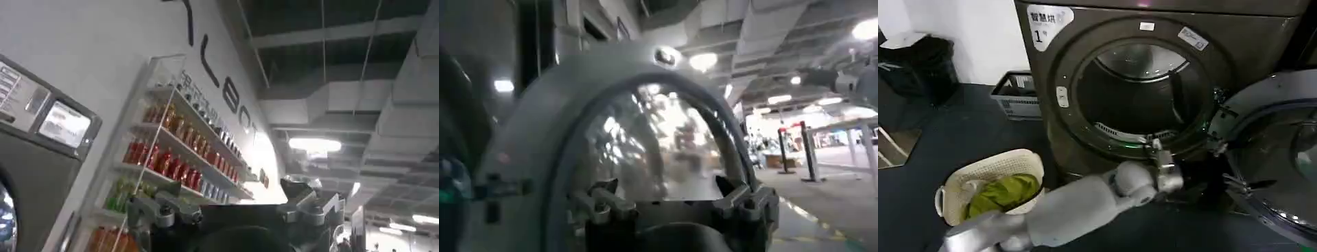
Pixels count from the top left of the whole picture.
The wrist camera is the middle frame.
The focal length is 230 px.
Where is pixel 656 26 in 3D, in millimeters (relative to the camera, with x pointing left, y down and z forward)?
(68, -2298, 5052)

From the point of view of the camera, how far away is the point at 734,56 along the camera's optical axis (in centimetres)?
701.0

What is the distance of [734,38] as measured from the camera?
20.227 ft

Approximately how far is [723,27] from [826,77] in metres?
6.324

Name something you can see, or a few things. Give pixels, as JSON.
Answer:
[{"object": "door glass", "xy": [651, 148]}]

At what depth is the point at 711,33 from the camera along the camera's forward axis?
20.722 feet

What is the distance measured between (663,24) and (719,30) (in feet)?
6.711

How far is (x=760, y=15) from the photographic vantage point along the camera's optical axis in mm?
4917

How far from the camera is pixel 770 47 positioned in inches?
255.20

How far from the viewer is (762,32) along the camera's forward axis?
559.9 cm

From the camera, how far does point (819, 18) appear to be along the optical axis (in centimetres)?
537.4

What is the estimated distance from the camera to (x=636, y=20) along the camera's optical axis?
4893 mm

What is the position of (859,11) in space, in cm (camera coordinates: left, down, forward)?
(-462.9, -270.1, 521.5)

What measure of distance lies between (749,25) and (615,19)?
340.7 cm
